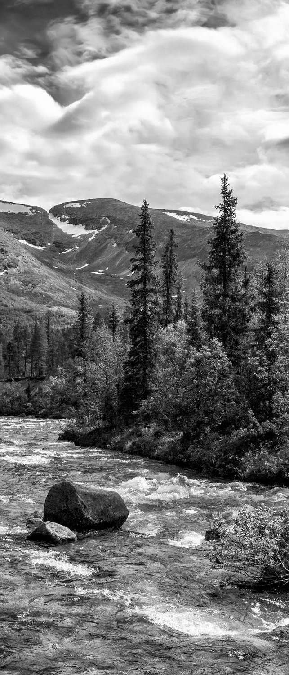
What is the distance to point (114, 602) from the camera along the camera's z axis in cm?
984

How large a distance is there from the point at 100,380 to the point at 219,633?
104 ft

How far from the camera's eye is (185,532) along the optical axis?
48.7 ft

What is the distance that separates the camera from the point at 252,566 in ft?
35.6

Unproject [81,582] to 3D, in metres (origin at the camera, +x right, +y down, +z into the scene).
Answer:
(-1.47, 5.72, 10.91)

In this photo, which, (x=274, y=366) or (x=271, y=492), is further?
(x=274, y=366)

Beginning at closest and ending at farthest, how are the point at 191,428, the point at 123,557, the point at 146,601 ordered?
the point at 146,601 → the point at 123,557 → the point at 191,428

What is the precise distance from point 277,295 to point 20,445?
2217cm

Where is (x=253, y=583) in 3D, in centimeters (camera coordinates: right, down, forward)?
(251, 566, 1075)

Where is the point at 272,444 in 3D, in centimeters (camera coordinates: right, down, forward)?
(677, 564, 2470)

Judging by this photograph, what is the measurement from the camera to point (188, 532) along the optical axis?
14.9 meters

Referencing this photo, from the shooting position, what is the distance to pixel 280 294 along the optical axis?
29.9 meters

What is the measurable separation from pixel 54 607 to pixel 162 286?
4171 centimetres

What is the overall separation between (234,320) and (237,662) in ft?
85.7

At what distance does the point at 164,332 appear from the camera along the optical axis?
39.3 m

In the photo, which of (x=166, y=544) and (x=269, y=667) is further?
(x=166, y=544)

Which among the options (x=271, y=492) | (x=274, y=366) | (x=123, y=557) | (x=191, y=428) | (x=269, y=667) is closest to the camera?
(x=269, y=667)

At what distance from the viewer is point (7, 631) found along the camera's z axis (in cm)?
837

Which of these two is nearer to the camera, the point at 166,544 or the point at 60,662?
the point at 60,662

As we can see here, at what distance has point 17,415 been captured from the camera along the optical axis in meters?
74.5

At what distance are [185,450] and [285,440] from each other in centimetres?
729

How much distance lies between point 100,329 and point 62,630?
192ft

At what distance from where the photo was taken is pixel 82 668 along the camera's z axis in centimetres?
719
